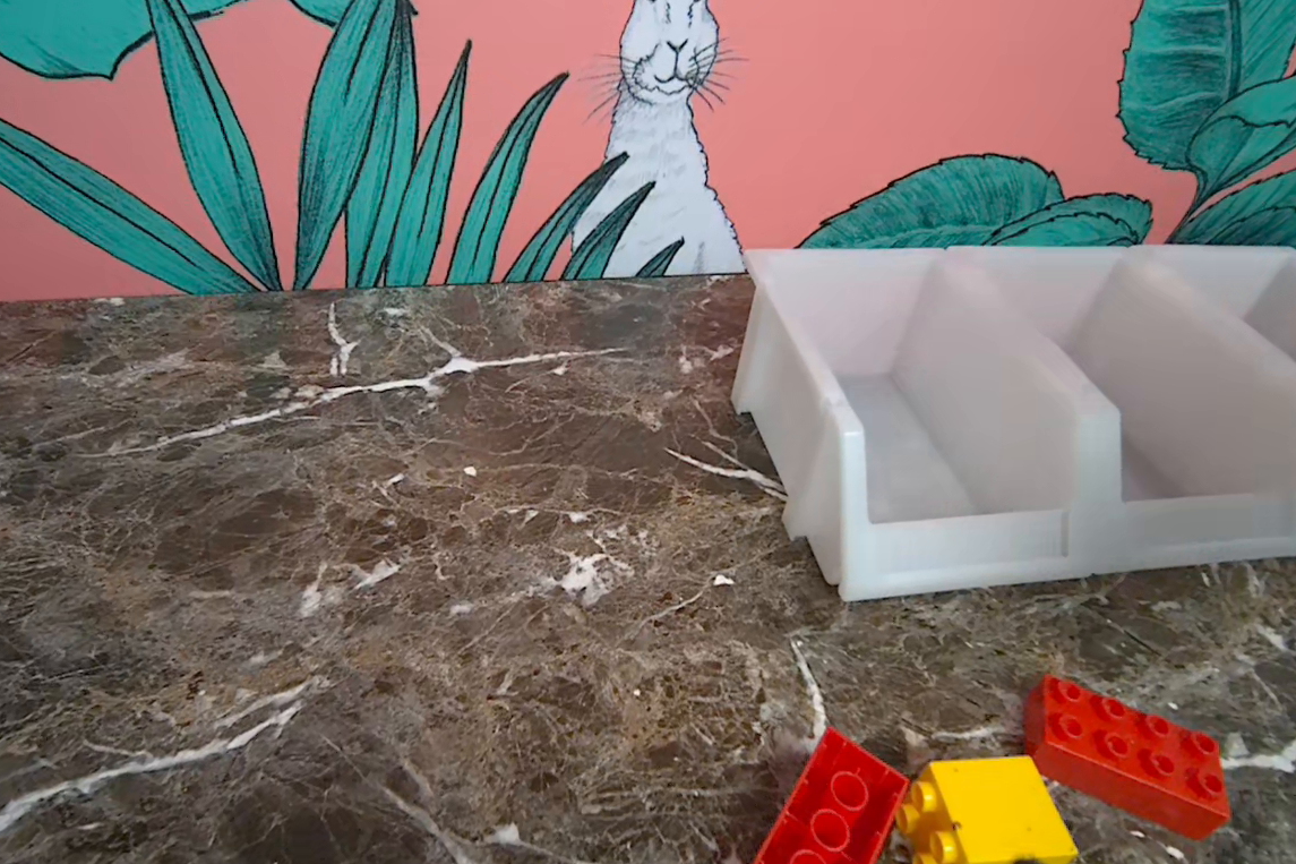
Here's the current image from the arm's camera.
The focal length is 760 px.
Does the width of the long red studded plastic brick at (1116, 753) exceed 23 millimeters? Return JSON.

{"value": true}

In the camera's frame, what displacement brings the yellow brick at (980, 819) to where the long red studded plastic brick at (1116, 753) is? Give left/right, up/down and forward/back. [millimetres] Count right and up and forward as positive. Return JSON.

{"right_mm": 68, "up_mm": 8, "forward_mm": 35}

